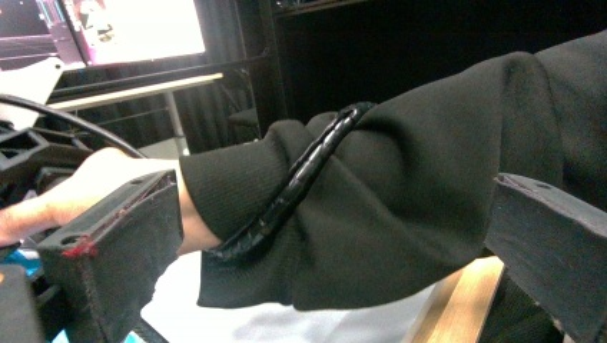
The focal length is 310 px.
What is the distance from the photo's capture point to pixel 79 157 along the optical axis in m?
0.219

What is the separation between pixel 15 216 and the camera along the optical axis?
18.2 cm

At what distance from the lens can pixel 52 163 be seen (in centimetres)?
20.4

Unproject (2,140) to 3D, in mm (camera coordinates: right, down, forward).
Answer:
(-183, -19, 188)

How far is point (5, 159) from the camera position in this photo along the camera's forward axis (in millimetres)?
186

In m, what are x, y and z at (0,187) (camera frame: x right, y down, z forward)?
(-0.183, 0.010, 0.186)

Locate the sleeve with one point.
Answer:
(401, 186)

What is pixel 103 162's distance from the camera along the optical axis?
198 mm

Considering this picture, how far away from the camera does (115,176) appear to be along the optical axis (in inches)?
7.07

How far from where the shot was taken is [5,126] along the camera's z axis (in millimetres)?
203

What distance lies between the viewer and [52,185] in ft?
0.666
